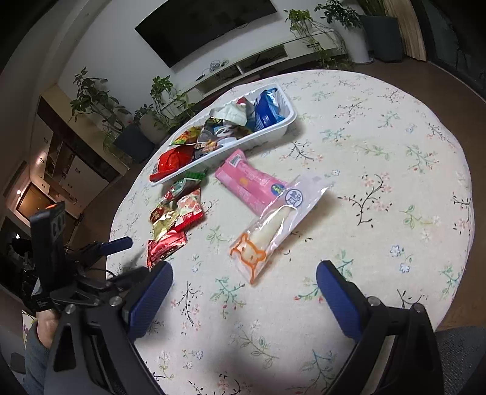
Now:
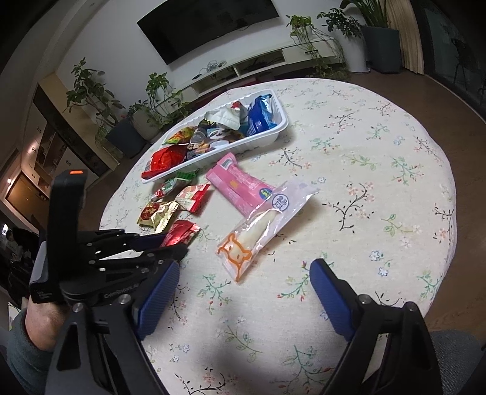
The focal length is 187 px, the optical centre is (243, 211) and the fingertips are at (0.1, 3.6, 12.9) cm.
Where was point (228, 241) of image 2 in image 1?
[241, 242]
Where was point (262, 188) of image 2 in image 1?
[274, 184]
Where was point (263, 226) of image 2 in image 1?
[277, 224]
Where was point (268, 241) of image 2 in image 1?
[282, 240]
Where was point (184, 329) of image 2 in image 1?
[197, 335]
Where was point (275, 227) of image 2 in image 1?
[289, 225]
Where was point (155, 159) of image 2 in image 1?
[163, 161]
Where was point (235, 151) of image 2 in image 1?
[243, 147]
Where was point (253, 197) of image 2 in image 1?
[265, 194]
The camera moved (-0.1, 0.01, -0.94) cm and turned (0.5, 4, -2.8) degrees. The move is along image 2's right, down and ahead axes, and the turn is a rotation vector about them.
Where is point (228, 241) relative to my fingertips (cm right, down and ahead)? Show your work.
In image 1: (241, 242)
Lens distortion: small
Without the rotation = (241, 242) rotated by (-0.5, -4, 2.8) degrees = (226, 243)
Parallax in x = 226 − 228 = -2 px, too small to triangulate
Depth ≈ 17.0 cm
Right of the camera = (x − centre x) × depth ÷ focal length = (228 − 243) × 17.0 ÷ 187 = -1.4 cm
Down from the camera = (y − centre y) × depth ÷ focal length = (241 − 211) × 17.0 ÷ 187 = 2.7 cm
Offset = (right, down, depth) − fingertips = (-1.4, 2.7, 17.0) − (0.1, 3.6, 12.9) = (-1.5, -0.9, 4.1) cm
Between the fingers? no
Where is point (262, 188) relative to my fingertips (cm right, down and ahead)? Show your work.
In image 1: (274, 184)
Lens distortion: small
Without the rotation = (274, 184) rotated by (-0.5, -4, 2.8) degrees = (262, 187)
Parallax in y = 187 − 188 = -1 px, too small to triangulate
Depth ≈ 18.7 cm
Right of the camera = (x − centre x) × depth ÷ focal length = (262 − 243) × 18.7 ÷ 187 = 1.9 cm
Down from the camera = (y − centre y) × depth ÷ focal length = (188 − 211) × 18.7 ÷ 187 = -2.3 cm
Offset = (right, down, depth) − fingertips = (1.9, -2.3, 18.7) − (0.1, 3.6, 12.9) = (1.8, -5.9, 5.8) cm
Between the fingers? no
